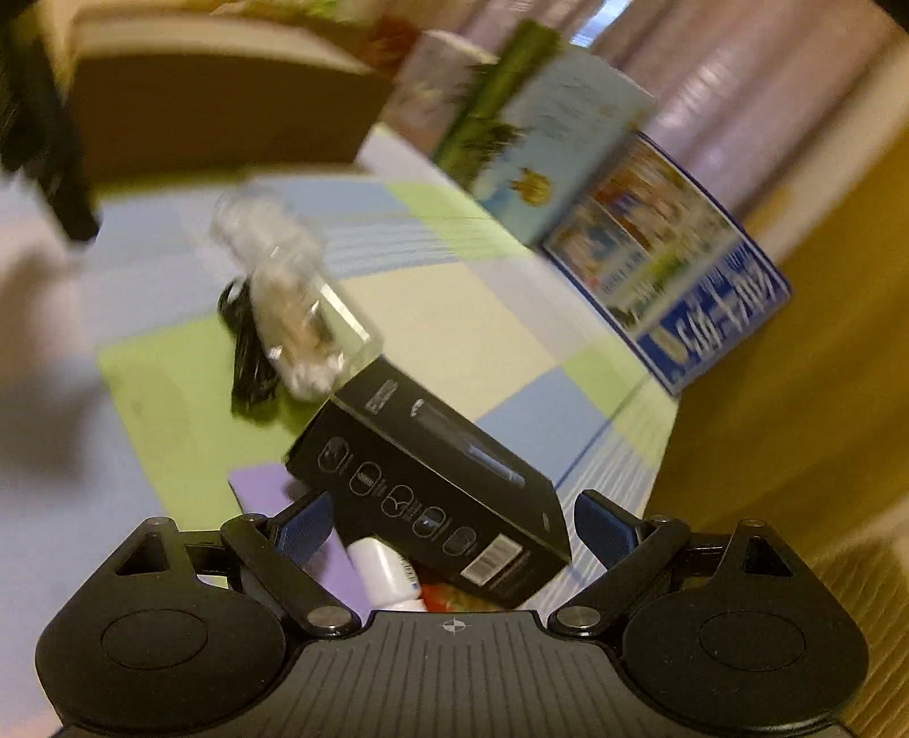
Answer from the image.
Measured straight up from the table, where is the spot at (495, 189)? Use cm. 3.7 centimetres.
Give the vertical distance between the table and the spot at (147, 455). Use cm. 0.0 centimetres.
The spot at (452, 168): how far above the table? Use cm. 2.1 centimetres.
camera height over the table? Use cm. 18.6 centimetres.
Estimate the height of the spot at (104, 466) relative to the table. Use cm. 0.0 centimetres.
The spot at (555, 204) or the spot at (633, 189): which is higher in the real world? The spot at (633, 189).
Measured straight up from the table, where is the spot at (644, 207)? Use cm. 14.9 centimetres.
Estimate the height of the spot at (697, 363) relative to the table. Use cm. 6.0 centimetres.
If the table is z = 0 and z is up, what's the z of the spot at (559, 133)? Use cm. 15.5 centimetres.
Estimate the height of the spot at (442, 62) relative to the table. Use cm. 14.9 centimetres.
